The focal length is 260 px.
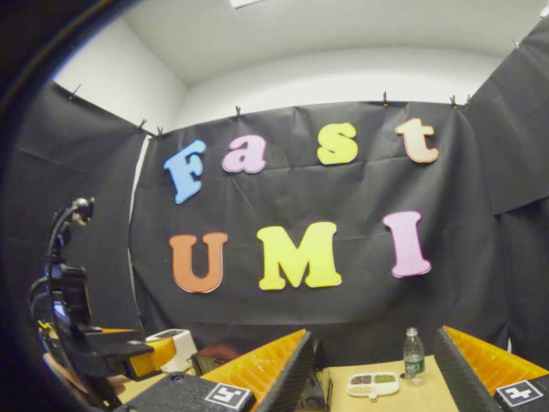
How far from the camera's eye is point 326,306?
36.55 inches

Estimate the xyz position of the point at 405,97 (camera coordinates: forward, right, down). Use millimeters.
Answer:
(1145, 660, -727)

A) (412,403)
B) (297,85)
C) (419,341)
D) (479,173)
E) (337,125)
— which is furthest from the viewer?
(297,85)

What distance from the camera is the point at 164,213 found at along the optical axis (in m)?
1.228

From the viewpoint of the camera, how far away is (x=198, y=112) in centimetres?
182.0

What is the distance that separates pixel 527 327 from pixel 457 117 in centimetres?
122.4

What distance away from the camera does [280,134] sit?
1.245 m

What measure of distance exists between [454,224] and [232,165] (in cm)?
110.4

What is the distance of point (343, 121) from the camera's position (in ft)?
3.857

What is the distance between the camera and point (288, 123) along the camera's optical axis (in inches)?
49.39

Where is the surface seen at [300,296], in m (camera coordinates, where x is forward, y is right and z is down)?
(0.975, 0.091, 0.421)

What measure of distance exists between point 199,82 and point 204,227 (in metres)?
1.803

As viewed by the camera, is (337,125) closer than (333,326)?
No

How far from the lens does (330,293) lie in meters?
0.942

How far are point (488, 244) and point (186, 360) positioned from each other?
1399mm

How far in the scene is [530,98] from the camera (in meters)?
0.456

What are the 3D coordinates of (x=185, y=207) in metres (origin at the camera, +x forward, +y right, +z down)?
(1.230, -0.464, -0.003)

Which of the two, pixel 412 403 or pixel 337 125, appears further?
pixel 337 125

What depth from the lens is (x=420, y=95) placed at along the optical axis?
1124mm

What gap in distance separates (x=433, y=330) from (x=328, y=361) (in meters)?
0.482

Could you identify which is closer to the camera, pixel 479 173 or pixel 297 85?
pixel 479 173

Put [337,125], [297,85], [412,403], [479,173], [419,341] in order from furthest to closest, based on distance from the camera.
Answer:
[297,85] → [337,125] → [479,173] → [419,341] → [412,403]

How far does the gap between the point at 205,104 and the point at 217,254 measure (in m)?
1.401
